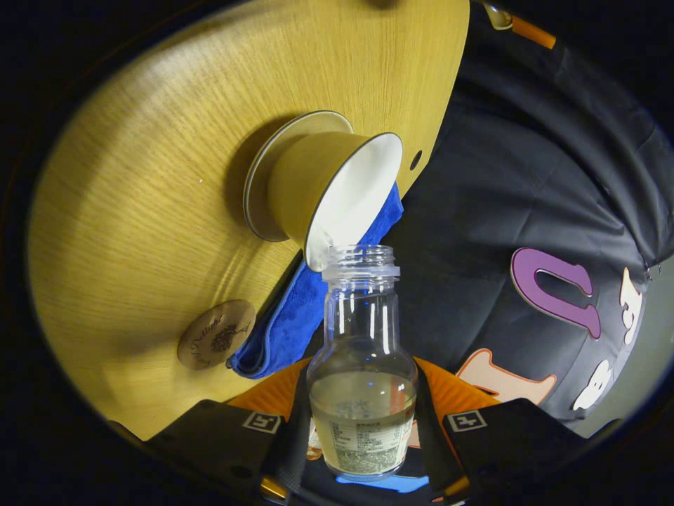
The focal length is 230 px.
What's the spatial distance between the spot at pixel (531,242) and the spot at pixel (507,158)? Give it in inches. 10 inches.
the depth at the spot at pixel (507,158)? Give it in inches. 16 inches.
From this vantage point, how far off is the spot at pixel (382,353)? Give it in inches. 4 inches.
